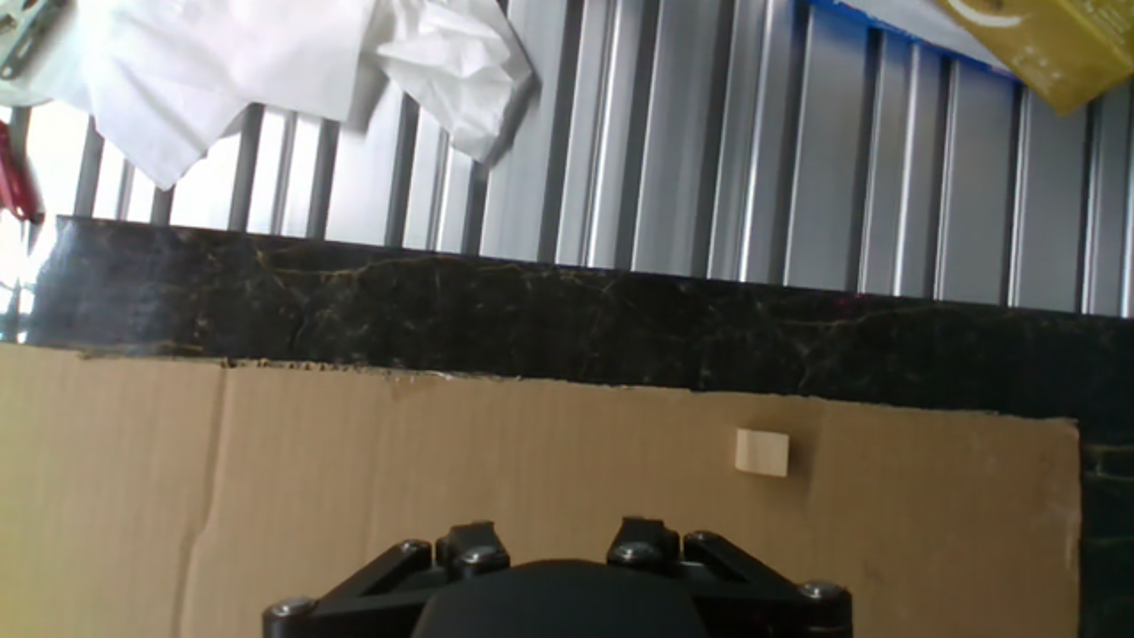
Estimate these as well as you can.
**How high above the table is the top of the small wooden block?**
It reaches 2.6 cm.

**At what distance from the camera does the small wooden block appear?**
I'd estimate 38.1 cm.

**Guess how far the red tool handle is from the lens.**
I'd say 40.3 cm.

